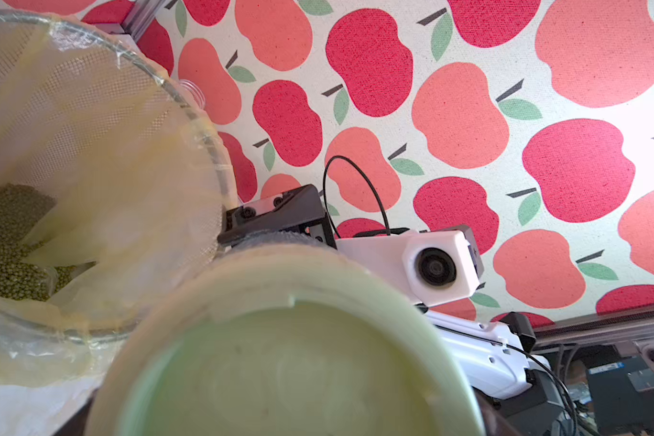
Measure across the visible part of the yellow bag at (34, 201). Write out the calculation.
Physical size ≈ 23.4 cm
Edges: (34, 13), (34, 385)
Apparent size = 385 − 13 = 372 px
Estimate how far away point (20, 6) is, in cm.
51.0
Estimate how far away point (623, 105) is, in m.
0.496
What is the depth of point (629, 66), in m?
0.477
